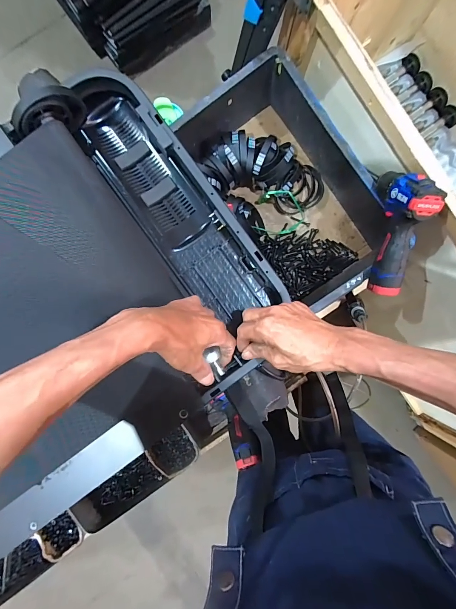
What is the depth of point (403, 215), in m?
0.511
